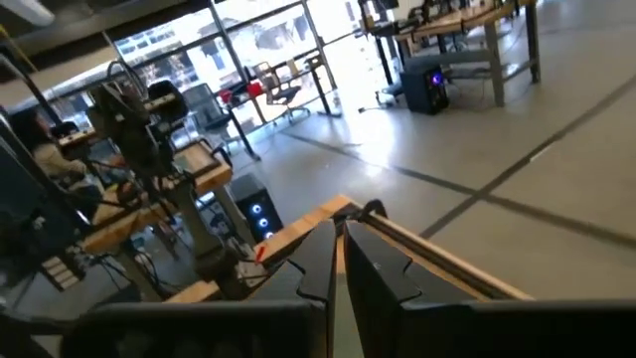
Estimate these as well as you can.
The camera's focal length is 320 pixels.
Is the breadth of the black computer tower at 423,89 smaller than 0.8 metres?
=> yes
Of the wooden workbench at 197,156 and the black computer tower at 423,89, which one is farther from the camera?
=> black computer tower
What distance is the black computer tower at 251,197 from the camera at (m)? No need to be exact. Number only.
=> 2.07
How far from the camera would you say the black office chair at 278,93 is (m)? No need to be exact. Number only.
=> 4.37
